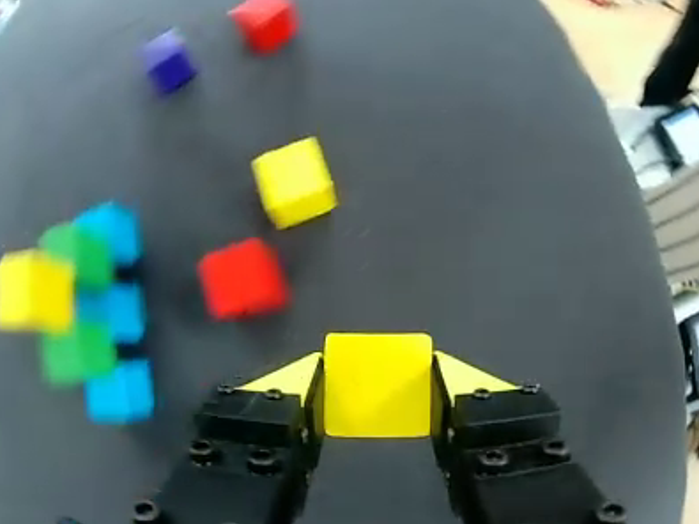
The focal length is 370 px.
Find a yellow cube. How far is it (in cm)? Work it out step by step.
Position in the image: (294, 181)
Endpoints: (261, 195), (328, 171)
Size in the image = √((328 − 261)² + (195 − 171)²) = 71 px
Physical size ≈ 3.6 cm
Depth = focal length × physical size ÷ size in the image = 370 × 3.6 ÷ 71 = 18.8 cm
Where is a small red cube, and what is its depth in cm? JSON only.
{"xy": [243, 278], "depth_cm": 16.8}
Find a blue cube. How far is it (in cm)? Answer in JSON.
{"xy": [121, 395], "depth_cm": 14.7}
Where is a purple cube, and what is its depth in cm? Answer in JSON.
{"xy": [165, 53], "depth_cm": 21.0}
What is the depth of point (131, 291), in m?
0.184
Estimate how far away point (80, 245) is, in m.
0.144
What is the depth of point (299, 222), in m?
0.205
